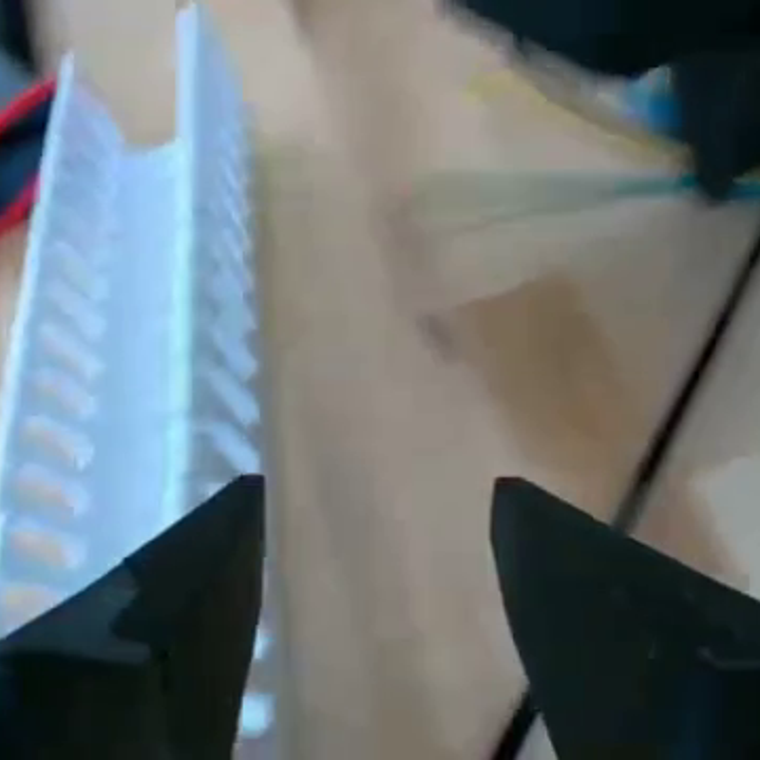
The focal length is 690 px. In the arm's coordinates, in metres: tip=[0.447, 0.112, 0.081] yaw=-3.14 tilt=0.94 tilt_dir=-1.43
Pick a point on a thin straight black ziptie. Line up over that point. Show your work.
Thin straight black ziptie: at (678, 410)
Spot straight below the gripper: (413, 624)
Offset right in the image ≈ 0.078 m
Offset up in the image ≈ 0.055 m
Image right, in the arm's axes = (cos(yaw), sin(yaw)) = (cos(-3.14), sin(-3.14)) = (-1.000, -0.002)
Image up, in the arm's axes = (-sin(yaw), cos(yaw)) = (0.002, -1.000)
Move = offset right × image right + offset up × image up = 0.078 × (-1.000, -0.002) + 0.055 × (0.002, -1.000) = (-0.078, -0.055) m
Goal = tip + move = (0.447, 0.112) + (-0.078, -0.055) = (0.369, 0.057) m
Distance to move = √((-0.078)² + (-0.055)²) = 0.095 m
Already lined up (within 0.02 m)? 0.095 ≥ 0.02, so no
